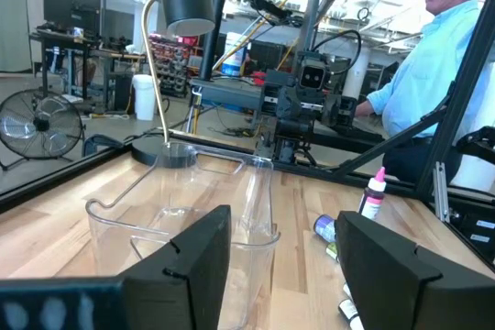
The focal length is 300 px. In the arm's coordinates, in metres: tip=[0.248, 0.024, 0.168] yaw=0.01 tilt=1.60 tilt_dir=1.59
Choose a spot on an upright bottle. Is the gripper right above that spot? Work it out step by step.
Upright bottle: pixel (373, 192)
Going straight down, the gripper lands: below the picture
Gap right in the picture ≈ 0.157 m
Gap up in the picture ≈ 0.266 m
Picture right, in the arm's axes = (cos(yaw), sin(yaw)) = (cos(0.01), sin(0.01)) = (1.000, 0.010)
Picture up, in the arm's axes = (-sin(yaw), cos(yaw)) = (-0.010, 1.000)
Move = gap right × picture right + gap up × picture up = 0.157 × (1.000, 0.010) + 0.266 × (-0.010, 1.000) = (0.154, 0.268) m
New position = tip + move = (0.248, 0.024) + (0.154, 0.268) = (0.402, 0.292) m
Distance to move = √(0.154² + 0.268²) = 0.309 m
Lined up (within 0.02 m)? 0.309 ≥ 0.02, so no
